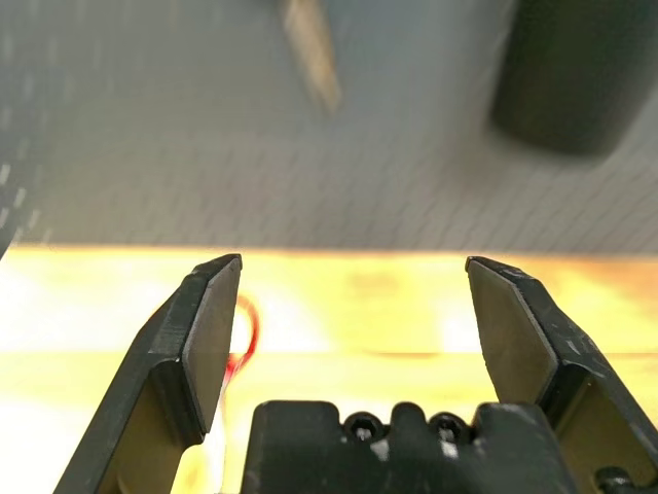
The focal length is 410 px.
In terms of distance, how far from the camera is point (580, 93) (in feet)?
0.514

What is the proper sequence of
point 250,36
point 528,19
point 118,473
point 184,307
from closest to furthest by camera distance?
point 118,473 → point 184,307 → point 528,19 → point 250,36

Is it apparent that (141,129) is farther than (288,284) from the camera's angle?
No

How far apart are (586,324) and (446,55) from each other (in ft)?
0.869

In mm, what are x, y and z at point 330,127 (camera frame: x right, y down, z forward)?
(2, -82, 281)

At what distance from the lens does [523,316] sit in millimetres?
90

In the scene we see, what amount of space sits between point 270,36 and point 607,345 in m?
0.357

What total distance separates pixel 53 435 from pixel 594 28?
365 millimetres

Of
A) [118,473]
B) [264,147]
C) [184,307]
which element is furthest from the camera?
[264,147]

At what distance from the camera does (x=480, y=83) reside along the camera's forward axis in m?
0.264

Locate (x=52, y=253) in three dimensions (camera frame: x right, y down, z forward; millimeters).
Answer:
(-242, 8, 357)

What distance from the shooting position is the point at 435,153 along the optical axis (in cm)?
30.4

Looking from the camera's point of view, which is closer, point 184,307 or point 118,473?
point 118,473

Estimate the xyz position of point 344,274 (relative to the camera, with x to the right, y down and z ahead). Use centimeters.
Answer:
(1.6, 2.6, 36.9)

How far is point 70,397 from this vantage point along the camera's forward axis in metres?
0.282

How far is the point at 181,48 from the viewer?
23.5cm

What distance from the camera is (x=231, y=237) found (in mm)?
361

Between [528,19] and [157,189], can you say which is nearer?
[528,19]

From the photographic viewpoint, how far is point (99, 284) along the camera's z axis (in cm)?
34.2

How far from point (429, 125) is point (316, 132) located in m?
0.080

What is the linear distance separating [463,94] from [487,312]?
0.202 m

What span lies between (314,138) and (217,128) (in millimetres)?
67

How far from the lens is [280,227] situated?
35.5 cm
